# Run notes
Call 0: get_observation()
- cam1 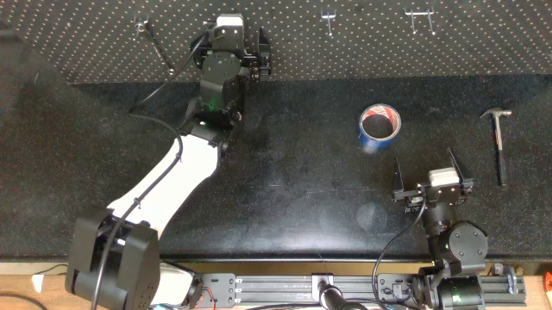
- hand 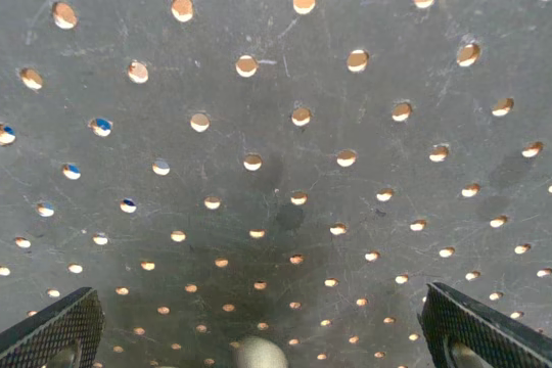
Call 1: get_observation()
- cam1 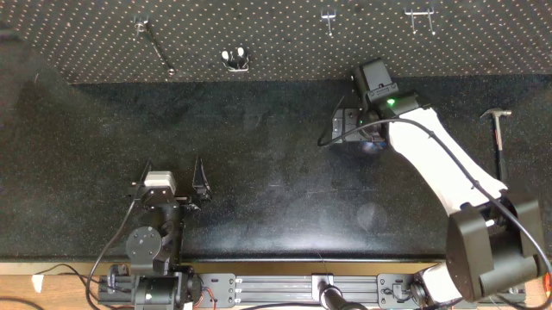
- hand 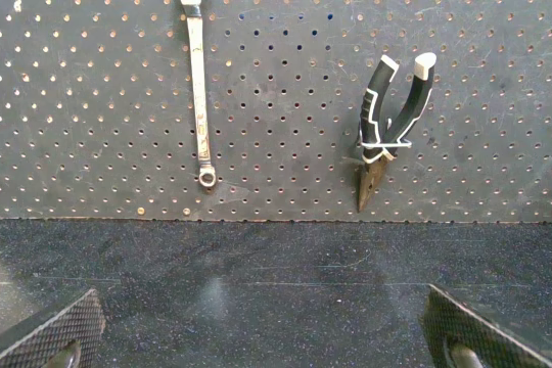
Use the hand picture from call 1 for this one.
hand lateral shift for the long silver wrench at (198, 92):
Left by 68 millimetres.
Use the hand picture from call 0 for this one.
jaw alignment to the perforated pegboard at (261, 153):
Right by 1 millimetre, then up by 40 millimetres.
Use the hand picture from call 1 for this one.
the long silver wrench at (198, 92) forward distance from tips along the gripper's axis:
245 millimetres.
